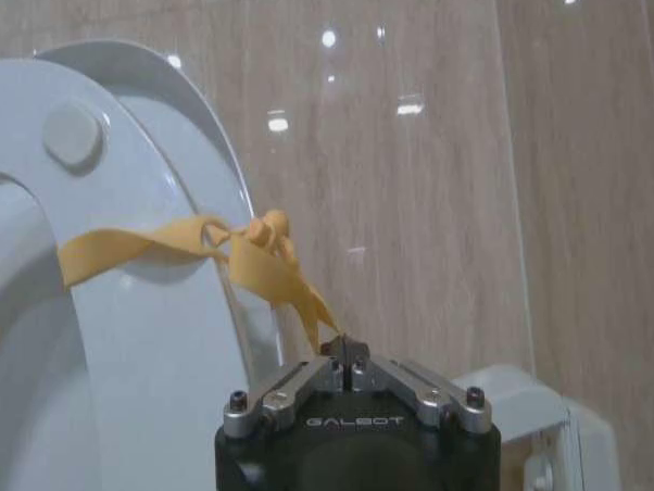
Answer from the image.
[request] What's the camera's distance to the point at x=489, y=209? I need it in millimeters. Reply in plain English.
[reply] 553 millimeters.
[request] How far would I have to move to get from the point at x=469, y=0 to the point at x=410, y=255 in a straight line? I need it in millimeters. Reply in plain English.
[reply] Close to 349 millimeters.
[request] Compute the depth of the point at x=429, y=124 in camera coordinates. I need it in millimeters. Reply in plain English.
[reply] It's about 575 millimeters away.
